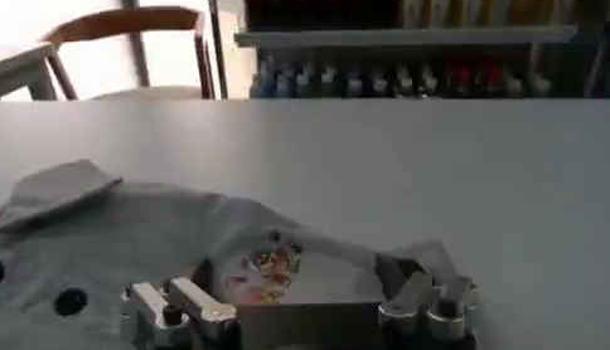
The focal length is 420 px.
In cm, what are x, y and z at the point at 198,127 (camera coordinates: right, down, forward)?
(-11.2, -5.0, 43.6)

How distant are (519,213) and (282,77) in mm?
1079

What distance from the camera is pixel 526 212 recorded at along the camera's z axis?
28.5 centimetres

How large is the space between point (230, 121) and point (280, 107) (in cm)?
6.2

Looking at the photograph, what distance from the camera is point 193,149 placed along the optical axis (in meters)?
0.392

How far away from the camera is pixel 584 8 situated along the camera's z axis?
1.059 m

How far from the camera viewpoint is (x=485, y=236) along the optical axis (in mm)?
264

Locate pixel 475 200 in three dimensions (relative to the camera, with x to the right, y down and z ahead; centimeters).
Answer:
(12.0, 1.8, 29.9)

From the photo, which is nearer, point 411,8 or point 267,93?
point 411,8

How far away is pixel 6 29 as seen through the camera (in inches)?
77.70

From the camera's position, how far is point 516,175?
0.327m

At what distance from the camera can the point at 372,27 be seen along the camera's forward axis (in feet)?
3.742

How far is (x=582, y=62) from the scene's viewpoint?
42.41 inches

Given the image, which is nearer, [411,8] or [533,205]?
[533,205]

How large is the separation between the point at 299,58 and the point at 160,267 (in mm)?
1224

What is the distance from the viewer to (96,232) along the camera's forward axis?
0.278m

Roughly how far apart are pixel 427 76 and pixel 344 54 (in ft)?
0.933

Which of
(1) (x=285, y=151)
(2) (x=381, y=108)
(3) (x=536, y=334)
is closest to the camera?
(3) (x=536, y=334)

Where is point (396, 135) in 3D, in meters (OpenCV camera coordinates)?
(0.085, -0.037, 0.397)

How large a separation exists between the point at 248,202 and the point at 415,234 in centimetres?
11.4

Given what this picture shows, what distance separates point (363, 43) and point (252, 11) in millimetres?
323

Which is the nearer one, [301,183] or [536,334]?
[536,334]

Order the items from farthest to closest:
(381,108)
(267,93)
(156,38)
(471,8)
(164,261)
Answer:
1. (156,38)
2. (267,93)
3. (471,8)
4. (381,108)
5. (164,261)
